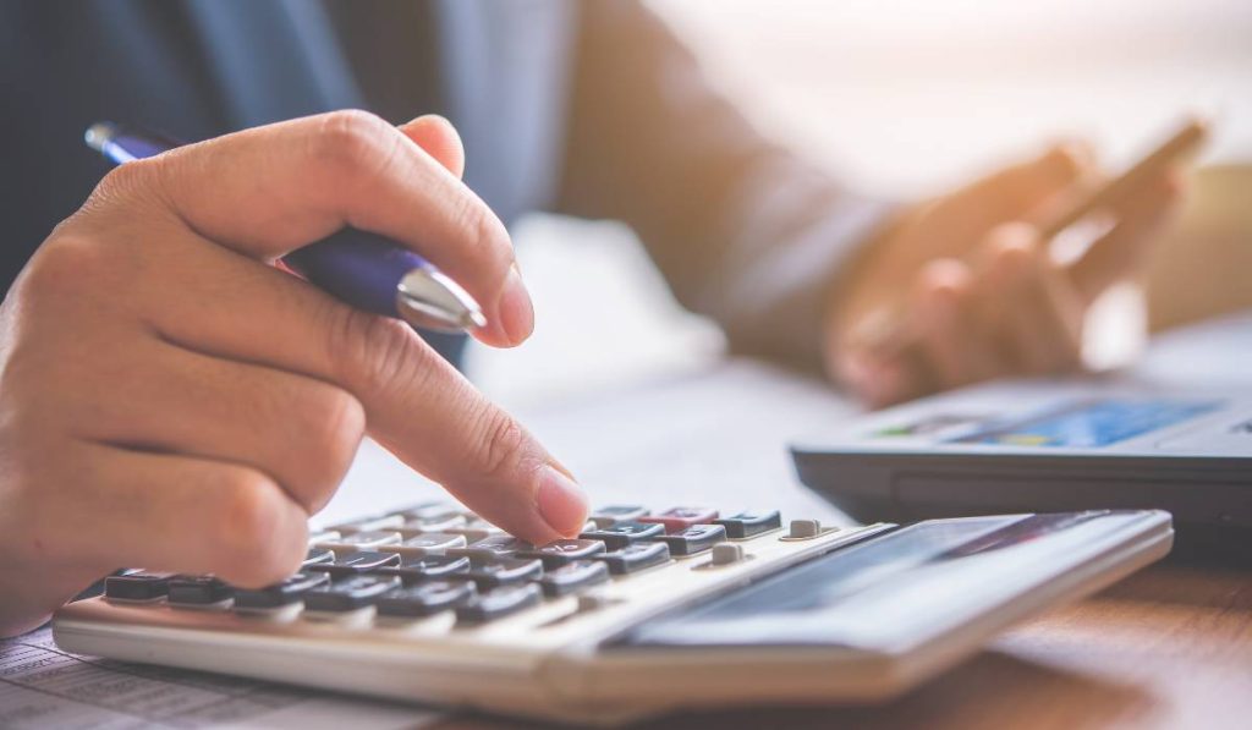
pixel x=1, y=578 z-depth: 35.6 cm
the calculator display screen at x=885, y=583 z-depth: 30.7 cm
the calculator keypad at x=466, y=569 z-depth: 34.1 cm
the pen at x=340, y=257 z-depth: 34.8 cm
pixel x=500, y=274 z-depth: 35.6 cm
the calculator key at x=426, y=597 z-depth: 31.6 cm
